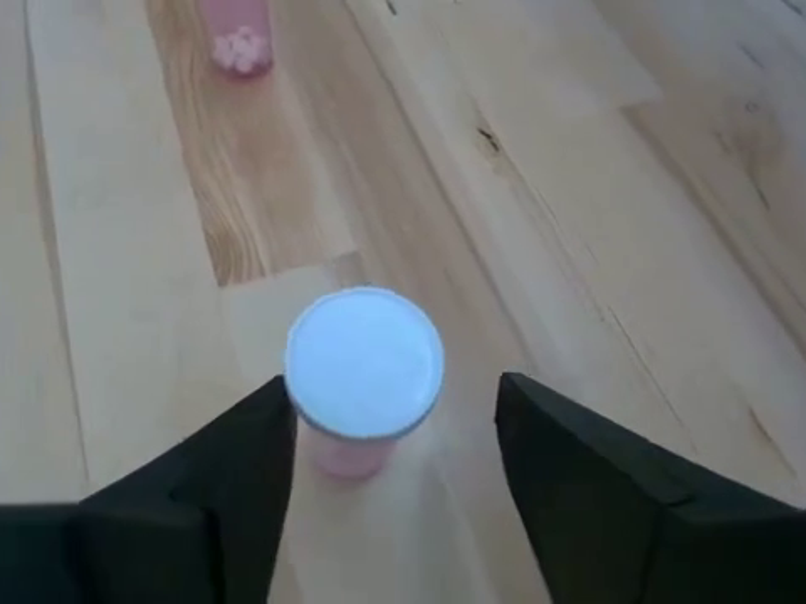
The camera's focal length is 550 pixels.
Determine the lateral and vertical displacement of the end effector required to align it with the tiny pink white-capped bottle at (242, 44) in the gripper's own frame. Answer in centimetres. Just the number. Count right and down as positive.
[-5.0, -7.6]
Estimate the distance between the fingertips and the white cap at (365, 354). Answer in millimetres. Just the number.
20
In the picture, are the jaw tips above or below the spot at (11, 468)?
above
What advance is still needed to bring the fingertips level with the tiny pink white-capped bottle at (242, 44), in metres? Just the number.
0.125
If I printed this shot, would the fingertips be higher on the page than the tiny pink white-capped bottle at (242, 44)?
no
